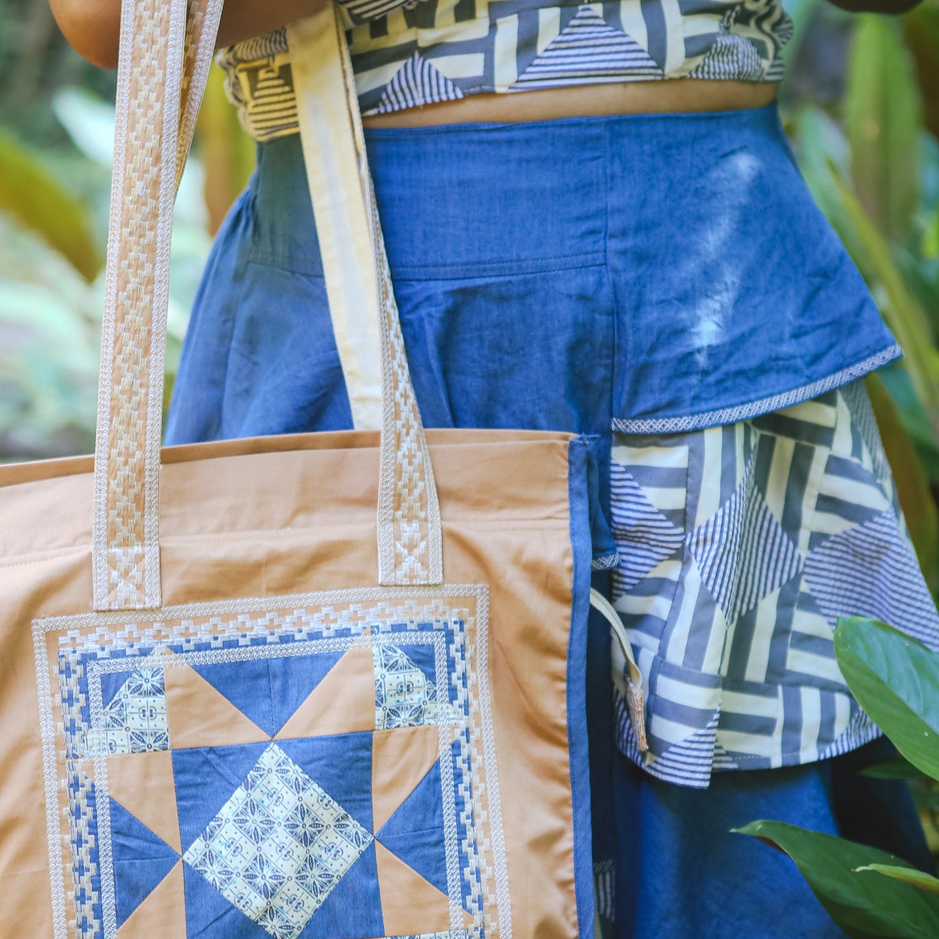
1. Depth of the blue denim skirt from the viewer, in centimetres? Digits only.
150
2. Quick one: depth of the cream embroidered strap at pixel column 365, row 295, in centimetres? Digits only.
141
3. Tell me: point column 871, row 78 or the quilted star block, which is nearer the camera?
quilted star block
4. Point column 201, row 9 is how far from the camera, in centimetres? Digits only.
134
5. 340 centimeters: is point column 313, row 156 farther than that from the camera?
no
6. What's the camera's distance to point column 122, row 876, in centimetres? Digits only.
133
